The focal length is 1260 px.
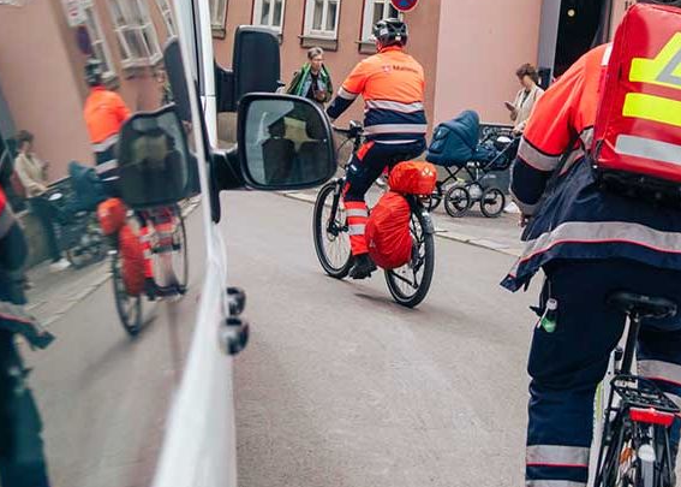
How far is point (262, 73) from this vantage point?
640 centimetres

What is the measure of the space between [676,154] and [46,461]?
2.35 meters

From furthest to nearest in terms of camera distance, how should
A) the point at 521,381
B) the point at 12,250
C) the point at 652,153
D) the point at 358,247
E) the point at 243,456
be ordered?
1. the point at 358,247
2. the point at 521,381
3. the point at 243,456
4. the point at 652,153
5. the point at 12,250

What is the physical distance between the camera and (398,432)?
18.9ft

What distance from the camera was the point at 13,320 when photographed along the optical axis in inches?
42.9

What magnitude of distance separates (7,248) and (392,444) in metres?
4.57

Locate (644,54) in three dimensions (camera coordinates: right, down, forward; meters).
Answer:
(0.75, -0.46, 3.15)

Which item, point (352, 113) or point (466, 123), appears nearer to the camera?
point (466, 123)

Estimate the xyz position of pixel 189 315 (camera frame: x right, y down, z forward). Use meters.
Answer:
(-0.24, 0.11, 1.96)

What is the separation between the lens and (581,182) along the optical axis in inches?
133

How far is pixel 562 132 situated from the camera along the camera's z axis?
11.7 ft

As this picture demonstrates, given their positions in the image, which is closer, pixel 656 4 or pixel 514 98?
pixel 656 4

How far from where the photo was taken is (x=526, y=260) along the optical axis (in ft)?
11.5

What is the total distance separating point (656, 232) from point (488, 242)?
974 cm

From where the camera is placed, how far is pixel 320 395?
634 centimetres

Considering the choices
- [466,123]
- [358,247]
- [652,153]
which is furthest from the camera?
[466,123]

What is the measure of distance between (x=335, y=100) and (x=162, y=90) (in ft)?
24.0

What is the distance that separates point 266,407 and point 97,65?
4696 millimetres

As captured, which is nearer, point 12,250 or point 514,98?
point 12,250

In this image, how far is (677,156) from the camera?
10.3ft

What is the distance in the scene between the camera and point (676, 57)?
315 centimetres

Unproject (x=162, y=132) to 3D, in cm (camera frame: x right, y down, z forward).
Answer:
(-26, -16, 186)

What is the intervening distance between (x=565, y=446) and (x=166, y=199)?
6.79ft
